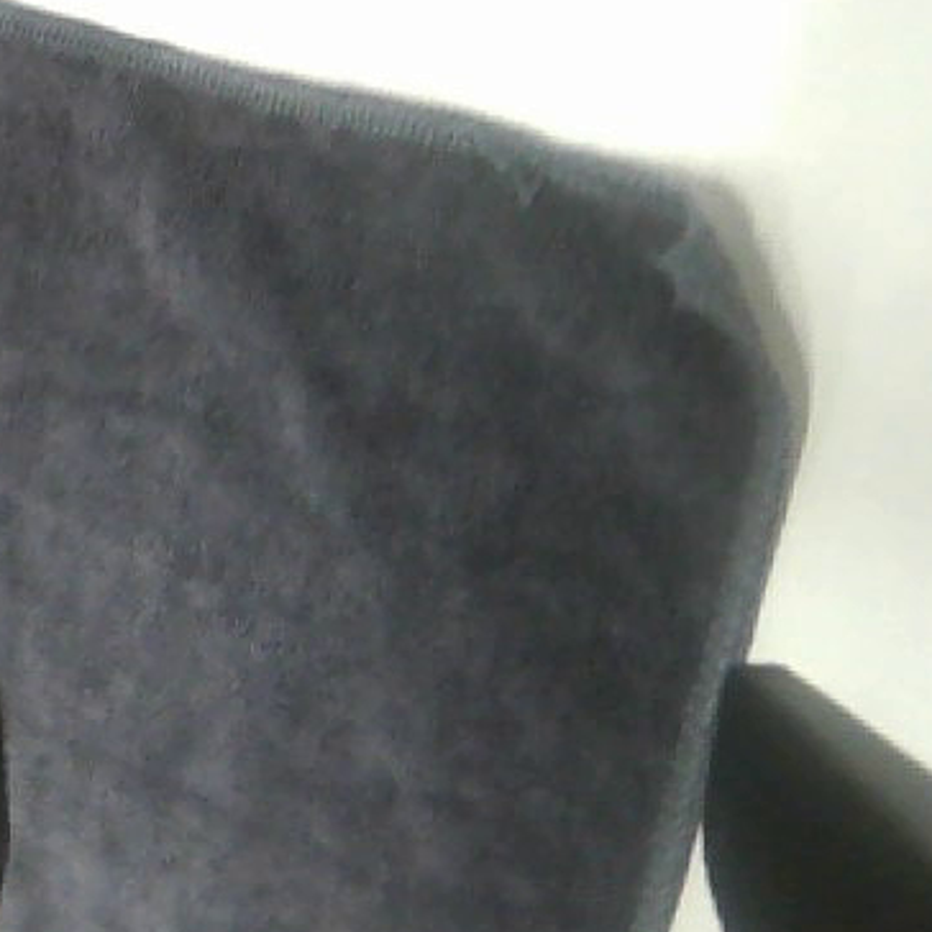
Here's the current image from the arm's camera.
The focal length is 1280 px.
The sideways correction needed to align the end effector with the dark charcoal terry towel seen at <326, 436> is 2 millimetres to the left.
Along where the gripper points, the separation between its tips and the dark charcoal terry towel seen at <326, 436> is 122 millimetres.
